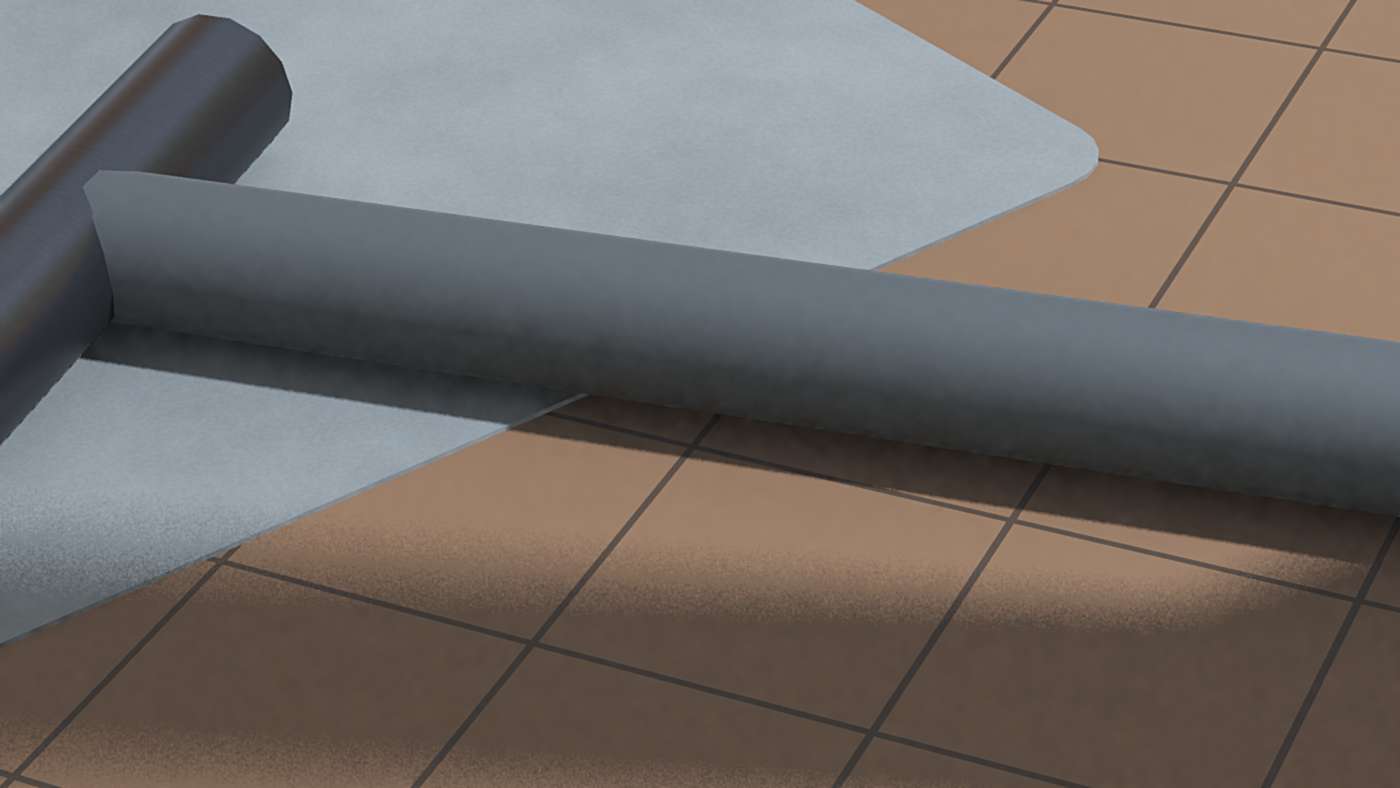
**Question:** Compare the depth of pixel [44, 126] and pixel [1200, 481]. Which is farther? Answer in a sentence.
**Answer:** Pixel [44, 126] lies farther out.

**Question:** What depth does the camera see pixel [694, 613] at (centimetres)? Answer in a sentence.
**Answer:** Its depth is about 46.1 centimetres.

**Question:** Is pixel [936, 407] less than 100 centimetres from the camera? Yes or no?
**Answer:** Yes

**Question:** Calculate the distance from pixel [936, 407] to pixel [1096, 445]. Report lengths in centimetres. Tell me briefly.
**Answer:** Around 2.4 centimetres.

**Question:** What is the distance between the camera and pixel [1096, 445] (centimetres)? Tell me briefly.
**Answer:** Maybe 46.9 centimetres.

